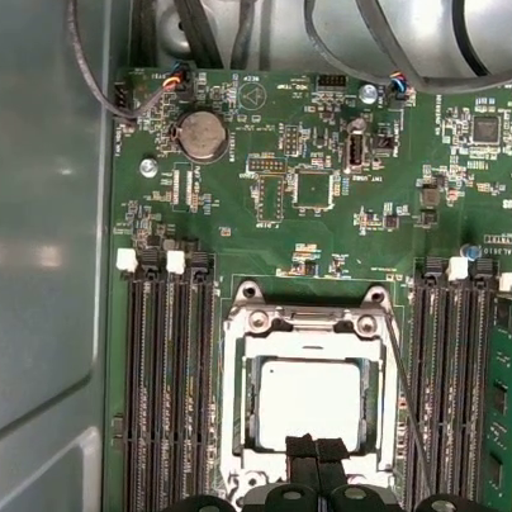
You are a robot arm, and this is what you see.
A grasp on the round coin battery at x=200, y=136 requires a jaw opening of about 0.020 meters.
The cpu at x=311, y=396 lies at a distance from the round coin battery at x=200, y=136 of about 0.119 meters.
